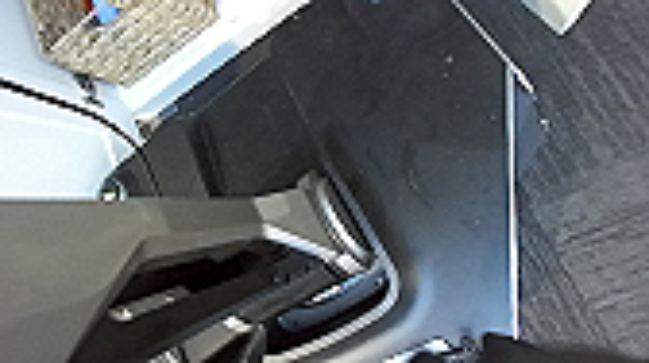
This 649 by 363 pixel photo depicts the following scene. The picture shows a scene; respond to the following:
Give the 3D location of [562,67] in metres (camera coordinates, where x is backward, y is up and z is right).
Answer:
(-0.610, 0.213, 0.449)

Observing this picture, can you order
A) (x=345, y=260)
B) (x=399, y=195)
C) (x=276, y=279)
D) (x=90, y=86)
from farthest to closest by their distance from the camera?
1. (x=90, y=86)
2. (x=399, y=195)
3. (x=345, y=260)
4. (x=276, y=279)

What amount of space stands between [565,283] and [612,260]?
8.2cm

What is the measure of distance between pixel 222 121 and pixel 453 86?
374 millimetres

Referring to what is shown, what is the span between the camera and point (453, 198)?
377 mm

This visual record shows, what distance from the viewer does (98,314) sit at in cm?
12.7

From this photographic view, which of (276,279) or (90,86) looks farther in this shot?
(90,86)

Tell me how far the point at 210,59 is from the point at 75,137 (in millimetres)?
340

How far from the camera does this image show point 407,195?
0.397 m

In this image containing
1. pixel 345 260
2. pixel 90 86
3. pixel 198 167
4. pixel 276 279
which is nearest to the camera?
pixel 276 279

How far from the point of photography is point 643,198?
1.850 ft

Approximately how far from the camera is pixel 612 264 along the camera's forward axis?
0.574 metres

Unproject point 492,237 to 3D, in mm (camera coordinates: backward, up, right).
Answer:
(-356, -56, 187)

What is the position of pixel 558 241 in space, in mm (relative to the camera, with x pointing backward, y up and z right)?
(-602, -102, 436)

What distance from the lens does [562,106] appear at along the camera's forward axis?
0.608 meters

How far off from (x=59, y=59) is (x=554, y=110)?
3.178 ft

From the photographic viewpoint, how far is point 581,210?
0.593m

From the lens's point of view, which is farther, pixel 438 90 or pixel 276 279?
pixel 438 90

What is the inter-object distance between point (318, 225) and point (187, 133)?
1.131 ft

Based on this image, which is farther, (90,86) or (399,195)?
(90,86)

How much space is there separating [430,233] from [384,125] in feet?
0.467

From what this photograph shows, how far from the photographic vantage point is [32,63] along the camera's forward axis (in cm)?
68.5

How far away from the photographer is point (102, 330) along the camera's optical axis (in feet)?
0.441
